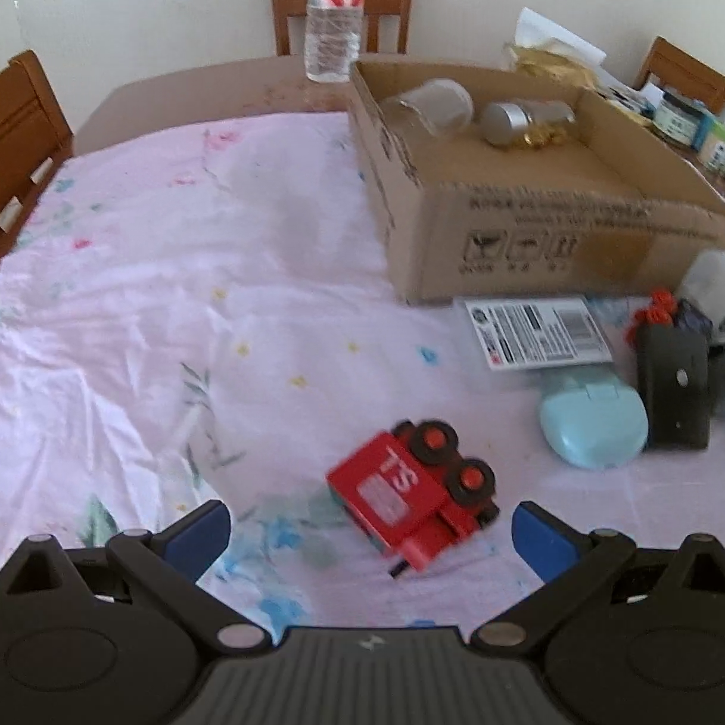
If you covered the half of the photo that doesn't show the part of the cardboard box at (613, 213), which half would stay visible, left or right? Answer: right
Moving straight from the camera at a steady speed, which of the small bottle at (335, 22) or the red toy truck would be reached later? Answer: the small bottle
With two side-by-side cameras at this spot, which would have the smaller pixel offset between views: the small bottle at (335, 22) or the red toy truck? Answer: the small bottle
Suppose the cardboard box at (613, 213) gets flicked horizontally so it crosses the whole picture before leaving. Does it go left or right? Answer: left
